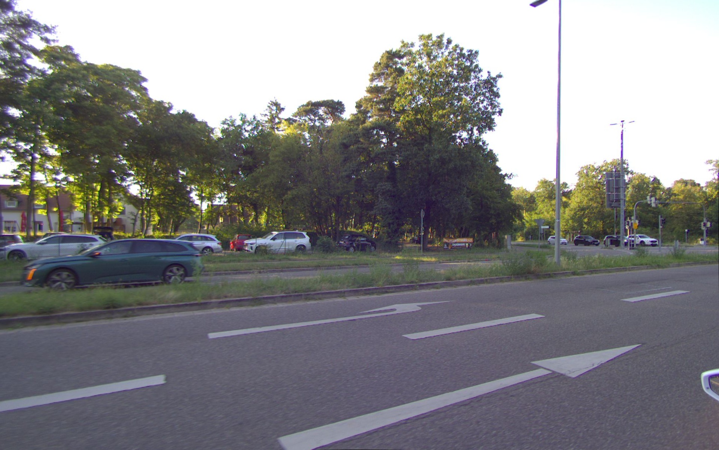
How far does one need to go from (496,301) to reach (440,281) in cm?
227

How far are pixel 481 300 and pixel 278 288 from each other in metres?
4.27

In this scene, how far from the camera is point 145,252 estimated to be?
11131 millimetres

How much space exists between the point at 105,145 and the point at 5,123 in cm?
701

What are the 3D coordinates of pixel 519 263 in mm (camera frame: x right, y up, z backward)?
(4810, -1044, -11301)

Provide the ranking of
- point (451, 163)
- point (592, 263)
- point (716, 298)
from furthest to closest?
1. point (451, 163)
2. point (592, 263)
3. point (716, 298)

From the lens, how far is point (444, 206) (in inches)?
1285

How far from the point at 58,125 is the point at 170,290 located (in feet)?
93.0

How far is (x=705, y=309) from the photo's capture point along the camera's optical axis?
7.02 metres

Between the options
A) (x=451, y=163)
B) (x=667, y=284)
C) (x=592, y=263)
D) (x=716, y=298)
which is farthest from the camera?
(x=451, y=163)

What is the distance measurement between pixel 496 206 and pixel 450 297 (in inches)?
1239

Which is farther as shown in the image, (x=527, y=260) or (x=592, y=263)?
(x=592, y=263)

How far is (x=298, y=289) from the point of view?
7.87 metres

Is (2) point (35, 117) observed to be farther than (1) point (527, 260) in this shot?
Yes

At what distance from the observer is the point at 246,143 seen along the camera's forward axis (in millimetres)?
36952

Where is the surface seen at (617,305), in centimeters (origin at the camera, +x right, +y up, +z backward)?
(506, -147, -730)

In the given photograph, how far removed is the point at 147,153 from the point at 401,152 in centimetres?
2202

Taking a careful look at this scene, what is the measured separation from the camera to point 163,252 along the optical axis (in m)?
11.4

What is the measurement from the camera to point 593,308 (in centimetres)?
697

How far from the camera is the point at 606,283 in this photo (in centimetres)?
1008

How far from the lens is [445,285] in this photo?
9.64m

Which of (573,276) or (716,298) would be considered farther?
(573,276)

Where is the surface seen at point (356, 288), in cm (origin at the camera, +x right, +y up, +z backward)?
(-13, -133, -845)
